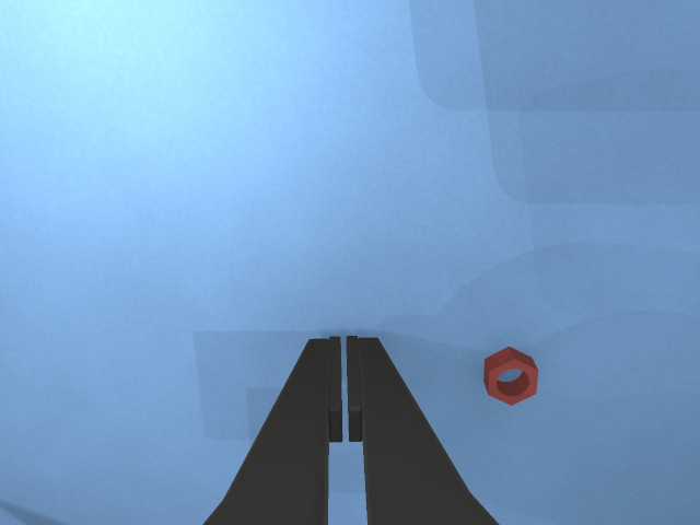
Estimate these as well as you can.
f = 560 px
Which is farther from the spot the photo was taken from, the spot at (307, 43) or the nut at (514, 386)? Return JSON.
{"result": "nut at (514, 386)"}
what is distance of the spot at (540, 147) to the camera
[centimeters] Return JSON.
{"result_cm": 9.9}
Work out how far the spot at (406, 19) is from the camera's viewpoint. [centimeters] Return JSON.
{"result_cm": 9.2}
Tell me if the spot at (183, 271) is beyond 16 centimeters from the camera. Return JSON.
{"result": false}
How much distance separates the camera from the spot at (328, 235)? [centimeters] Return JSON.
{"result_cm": 10.7}
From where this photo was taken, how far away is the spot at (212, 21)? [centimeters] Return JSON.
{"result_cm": 9.3}
